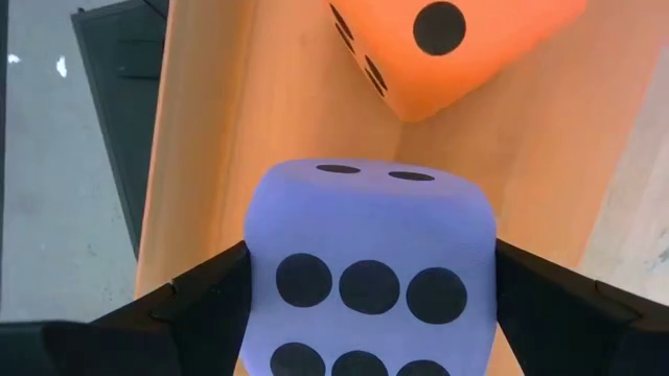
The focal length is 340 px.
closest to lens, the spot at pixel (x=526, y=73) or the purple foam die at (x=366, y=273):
the purple foam die at (x=366, y=273)
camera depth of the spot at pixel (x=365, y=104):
0.190 metres
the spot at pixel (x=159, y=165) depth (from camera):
0.146 metres
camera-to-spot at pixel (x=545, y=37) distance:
0.111 metres
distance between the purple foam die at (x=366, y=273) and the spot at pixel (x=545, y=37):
0.098 metres
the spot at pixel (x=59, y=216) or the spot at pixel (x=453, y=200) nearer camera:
the spot at pixel (x=453, y=200)
